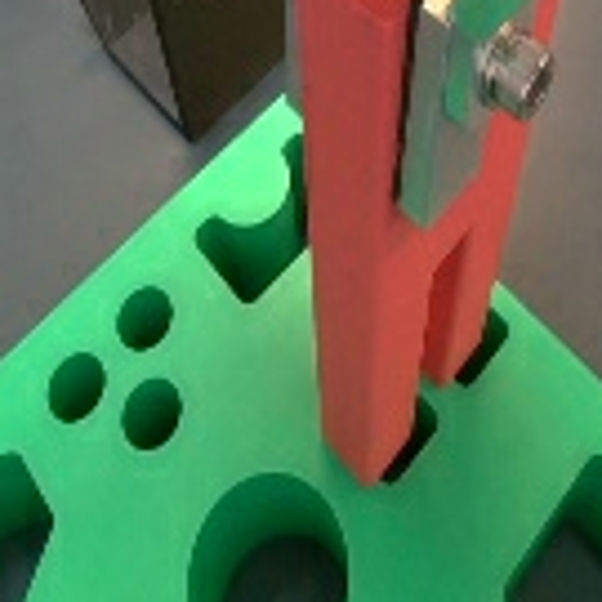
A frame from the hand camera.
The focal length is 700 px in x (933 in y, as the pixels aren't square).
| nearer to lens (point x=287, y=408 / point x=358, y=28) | point x=358, y=28 |
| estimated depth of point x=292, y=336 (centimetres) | 26.4 |
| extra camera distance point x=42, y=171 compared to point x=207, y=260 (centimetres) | 9.3 |
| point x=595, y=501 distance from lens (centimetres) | 25.0 |
